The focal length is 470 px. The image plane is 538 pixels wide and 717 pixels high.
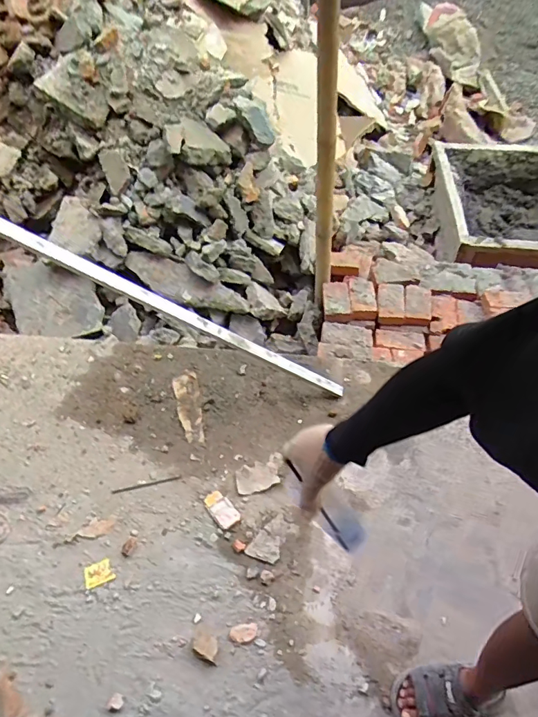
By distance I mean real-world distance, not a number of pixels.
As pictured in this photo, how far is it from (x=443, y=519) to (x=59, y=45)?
2257 millimetres

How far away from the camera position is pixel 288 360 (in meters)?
1.54

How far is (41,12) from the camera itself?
192.9cm

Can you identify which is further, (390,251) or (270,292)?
(390,251)

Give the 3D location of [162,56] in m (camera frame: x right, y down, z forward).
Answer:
(-0.442, -1.252, 1.952)

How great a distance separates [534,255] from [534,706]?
1.73 metres

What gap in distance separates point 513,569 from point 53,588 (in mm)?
1241

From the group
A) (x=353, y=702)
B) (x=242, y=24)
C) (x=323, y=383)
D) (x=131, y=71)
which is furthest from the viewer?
(x=242, y=24)

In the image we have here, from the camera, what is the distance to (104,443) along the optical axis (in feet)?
5.12

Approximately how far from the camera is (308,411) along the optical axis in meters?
1.62

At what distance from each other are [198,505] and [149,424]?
1.136 ft

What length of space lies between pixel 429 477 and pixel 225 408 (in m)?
0.70

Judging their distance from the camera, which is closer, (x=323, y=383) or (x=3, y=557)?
(x=3, y=557)

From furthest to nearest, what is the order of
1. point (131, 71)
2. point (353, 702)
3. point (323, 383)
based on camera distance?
point (131, 71), point (323, 383), point (353, 702)

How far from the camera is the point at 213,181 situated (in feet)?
6.47

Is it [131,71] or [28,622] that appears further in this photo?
[131,71]

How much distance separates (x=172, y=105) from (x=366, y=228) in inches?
45.59

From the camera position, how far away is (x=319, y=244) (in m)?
2.03

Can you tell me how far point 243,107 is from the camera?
6.351 ft

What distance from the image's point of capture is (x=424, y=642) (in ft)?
3.88

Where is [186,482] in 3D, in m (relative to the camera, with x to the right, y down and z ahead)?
(-0.258, 0.388, 1.474)

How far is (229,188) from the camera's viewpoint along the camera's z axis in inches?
78.02

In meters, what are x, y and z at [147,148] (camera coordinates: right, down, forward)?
(-0.487, -0.846, 1.894)
